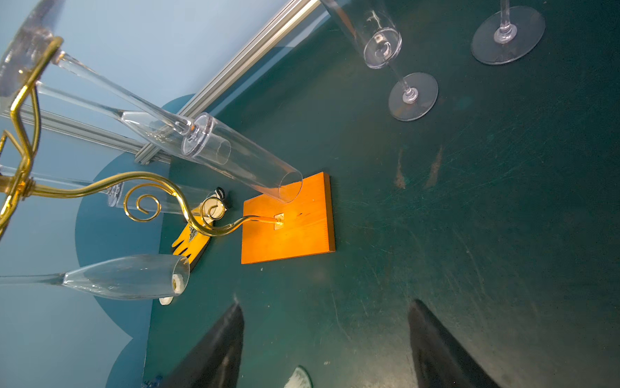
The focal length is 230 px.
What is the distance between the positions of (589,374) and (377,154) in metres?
0.286

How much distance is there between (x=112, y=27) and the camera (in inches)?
19.46

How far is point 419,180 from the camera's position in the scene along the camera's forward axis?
0.307 metres

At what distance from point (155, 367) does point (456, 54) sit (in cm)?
92.1

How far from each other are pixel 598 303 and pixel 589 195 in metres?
0.088

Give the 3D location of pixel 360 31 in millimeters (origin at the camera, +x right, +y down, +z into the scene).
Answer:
(51, -152, 227)

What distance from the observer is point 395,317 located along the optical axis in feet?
0.967

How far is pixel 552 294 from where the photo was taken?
211 mm

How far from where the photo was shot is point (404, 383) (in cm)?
27.5

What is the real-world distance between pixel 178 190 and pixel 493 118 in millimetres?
391

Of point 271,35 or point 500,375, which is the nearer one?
point 500,375

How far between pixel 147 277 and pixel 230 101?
1.620ft

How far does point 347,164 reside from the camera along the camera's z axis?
1.265ft

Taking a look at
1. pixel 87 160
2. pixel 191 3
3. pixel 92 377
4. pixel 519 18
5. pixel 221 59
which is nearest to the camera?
pixel 519 18

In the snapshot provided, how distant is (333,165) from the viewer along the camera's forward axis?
1.324ft

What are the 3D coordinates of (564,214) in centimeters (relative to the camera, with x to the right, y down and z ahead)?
(24.4, 1.8, 21.5)

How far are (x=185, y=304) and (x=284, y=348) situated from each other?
1.174 ft

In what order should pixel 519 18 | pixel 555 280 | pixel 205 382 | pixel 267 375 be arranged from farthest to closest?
pixel 267 375
pixel 519 18
pixel 555 280
pixel 205 382

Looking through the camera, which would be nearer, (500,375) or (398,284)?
(500,375)

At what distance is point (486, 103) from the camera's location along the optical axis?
275 mm

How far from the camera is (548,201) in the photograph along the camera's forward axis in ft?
0.734

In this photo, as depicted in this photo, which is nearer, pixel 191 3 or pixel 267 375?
pixel 267 375

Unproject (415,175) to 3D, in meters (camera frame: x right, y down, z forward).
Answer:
(0.144, -0.024, 0.313)
